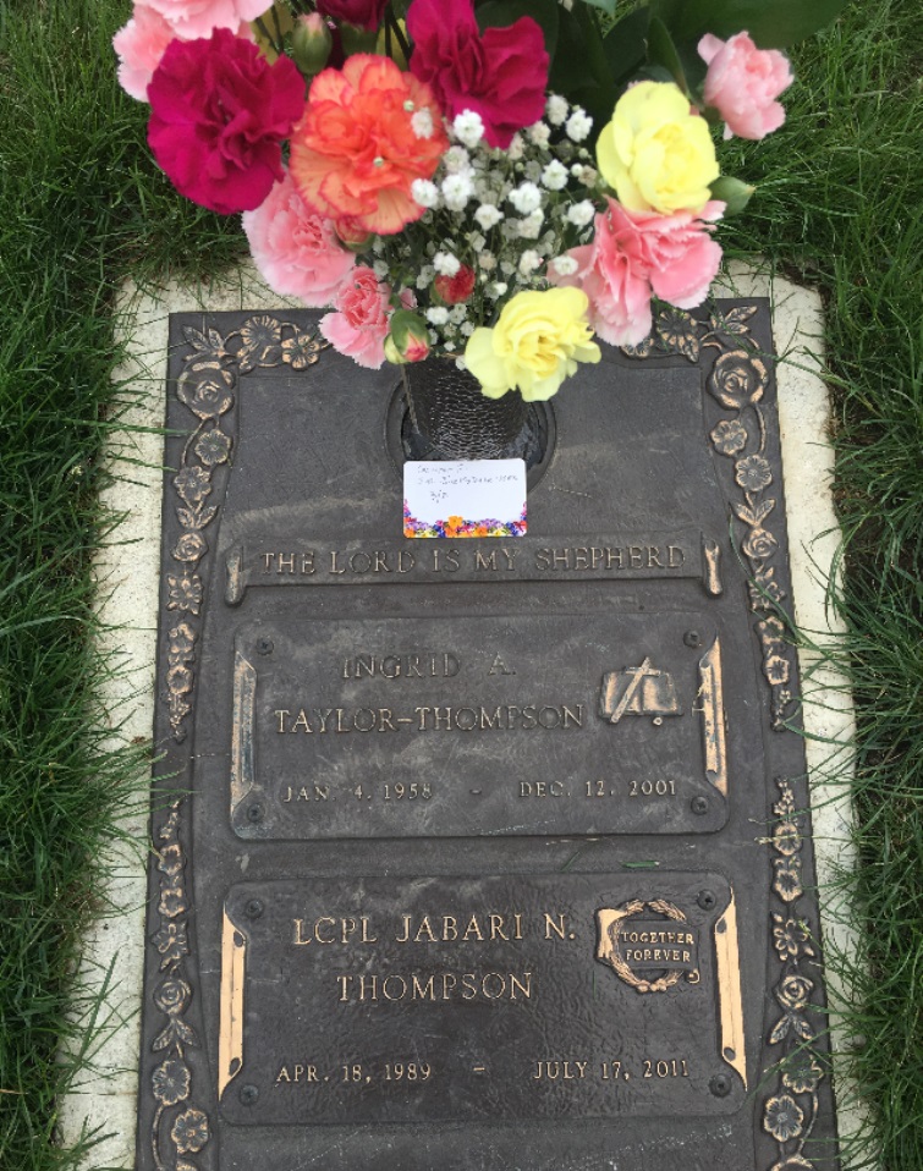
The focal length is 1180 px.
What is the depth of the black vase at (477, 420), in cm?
76.5
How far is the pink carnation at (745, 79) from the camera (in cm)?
53.4
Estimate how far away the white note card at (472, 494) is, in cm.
78.9
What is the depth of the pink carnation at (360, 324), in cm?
60.8
